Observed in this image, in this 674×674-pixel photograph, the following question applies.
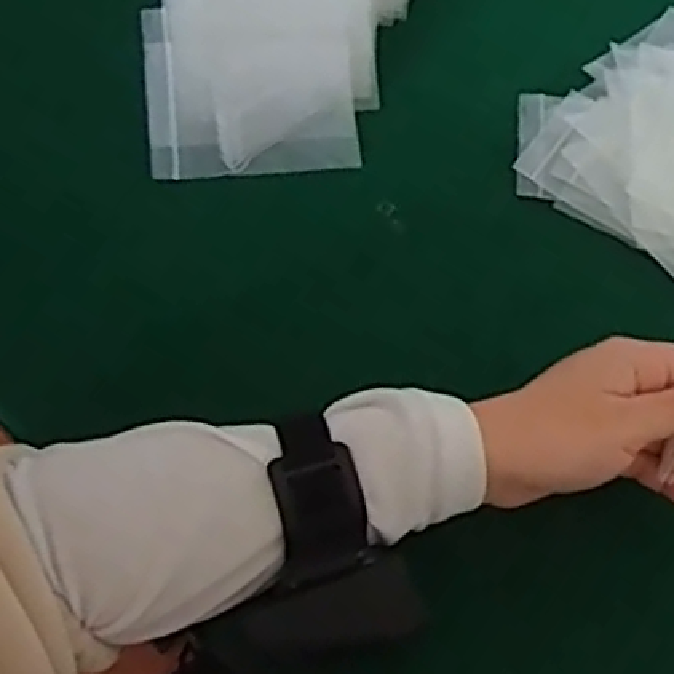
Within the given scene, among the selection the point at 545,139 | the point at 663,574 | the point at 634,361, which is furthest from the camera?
the point at 545,139

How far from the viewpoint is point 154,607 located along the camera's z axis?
0.380 meters

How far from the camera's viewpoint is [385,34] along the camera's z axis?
0.591 metres

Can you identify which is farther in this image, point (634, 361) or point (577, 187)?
point (577, 187)

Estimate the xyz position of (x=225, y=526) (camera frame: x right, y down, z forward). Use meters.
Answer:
(-0.044, 0.074, 0.377)

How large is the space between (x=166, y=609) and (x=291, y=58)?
1.077 ft

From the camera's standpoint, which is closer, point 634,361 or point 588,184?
point 634,361

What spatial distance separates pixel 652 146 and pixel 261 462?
31.3 centimetres

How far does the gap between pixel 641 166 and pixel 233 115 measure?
237 millimetres

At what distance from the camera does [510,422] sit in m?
0.412

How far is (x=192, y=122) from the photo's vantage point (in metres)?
0.536

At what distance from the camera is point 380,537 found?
401 mm

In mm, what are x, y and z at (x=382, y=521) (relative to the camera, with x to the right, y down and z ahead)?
(19, 77, 402)

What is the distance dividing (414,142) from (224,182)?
0.115m

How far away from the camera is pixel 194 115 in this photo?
1.762ft

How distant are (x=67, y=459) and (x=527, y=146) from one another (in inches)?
12.64

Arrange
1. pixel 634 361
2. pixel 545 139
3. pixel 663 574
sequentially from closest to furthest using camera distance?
pixel 634 361, pixel 663 574, pixel 545 139

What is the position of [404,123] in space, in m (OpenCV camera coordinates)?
(0.041, -0.129, 0.565)

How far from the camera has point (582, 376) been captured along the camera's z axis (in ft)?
1.366

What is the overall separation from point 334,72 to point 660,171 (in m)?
0.199

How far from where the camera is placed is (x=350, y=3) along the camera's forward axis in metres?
0.582

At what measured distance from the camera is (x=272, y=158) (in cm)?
54.8
